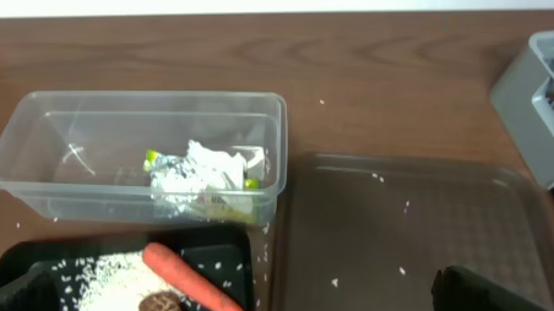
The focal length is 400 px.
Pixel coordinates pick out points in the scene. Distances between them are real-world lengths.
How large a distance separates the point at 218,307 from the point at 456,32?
1.843 ft

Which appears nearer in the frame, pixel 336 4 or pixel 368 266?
pixel 368 266

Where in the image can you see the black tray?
[97, 250]

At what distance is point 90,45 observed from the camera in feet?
2.135

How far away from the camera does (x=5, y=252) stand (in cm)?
40.8

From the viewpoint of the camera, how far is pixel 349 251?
0.455 m

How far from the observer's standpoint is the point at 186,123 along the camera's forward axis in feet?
1.621

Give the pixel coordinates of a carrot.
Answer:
(195,285)

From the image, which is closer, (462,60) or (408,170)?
(408,170)

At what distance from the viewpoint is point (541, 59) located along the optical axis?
48.6 centimetres

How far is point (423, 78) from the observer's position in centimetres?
60.6

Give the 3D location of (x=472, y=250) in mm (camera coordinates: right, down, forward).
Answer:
(215, 105, 457)

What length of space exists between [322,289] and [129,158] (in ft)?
0.973

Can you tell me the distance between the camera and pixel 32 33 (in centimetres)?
67.1

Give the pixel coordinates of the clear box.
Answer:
(48, 161)

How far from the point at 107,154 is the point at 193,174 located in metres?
0.143

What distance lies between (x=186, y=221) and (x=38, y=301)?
1.252ft

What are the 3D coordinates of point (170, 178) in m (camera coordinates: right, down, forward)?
(-0.129, 0.027, 0.476)

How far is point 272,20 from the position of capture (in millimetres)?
682
